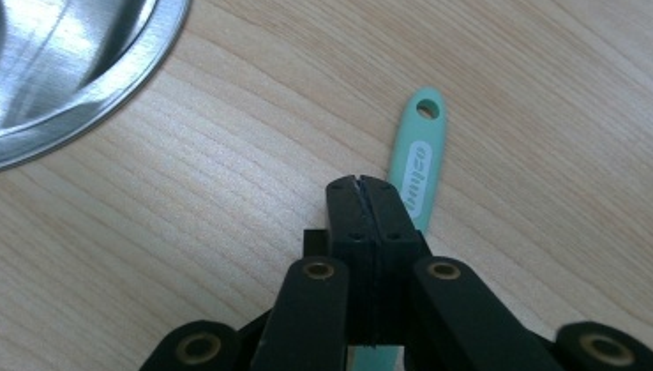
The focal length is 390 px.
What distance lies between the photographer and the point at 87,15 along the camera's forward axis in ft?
0.41

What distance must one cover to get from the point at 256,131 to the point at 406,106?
49 millimetres

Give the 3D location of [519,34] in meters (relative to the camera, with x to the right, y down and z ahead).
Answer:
(0.072, -0.056, 0.141)

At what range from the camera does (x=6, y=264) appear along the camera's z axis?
0.339 ft

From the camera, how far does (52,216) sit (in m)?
0.11

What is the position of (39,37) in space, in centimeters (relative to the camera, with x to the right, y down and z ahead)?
(-9.1, -4.7, 12.0)

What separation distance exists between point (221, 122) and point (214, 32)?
0.03 meters

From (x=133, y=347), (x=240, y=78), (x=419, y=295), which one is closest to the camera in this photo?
(x=419, y=295)

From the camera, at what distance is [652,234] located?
0.406 ft

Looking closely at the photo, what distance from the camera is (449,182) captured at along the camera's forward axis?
0.401 ft

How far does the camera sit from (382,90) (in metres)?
0.13

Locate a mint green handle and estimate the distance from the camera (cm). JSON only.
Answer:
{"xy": [419, 159], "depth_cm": 11.6}

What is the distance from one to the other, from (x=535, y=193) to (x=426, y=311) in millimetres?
81

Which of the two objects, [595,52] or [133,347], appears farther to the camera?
[595,52]

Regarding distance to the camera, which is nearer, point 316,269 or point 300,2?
point 316,269

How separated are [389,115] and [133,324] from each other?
9.7 cm

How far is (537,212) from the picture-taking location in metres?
0.12

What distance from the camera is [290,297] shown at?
0.06m
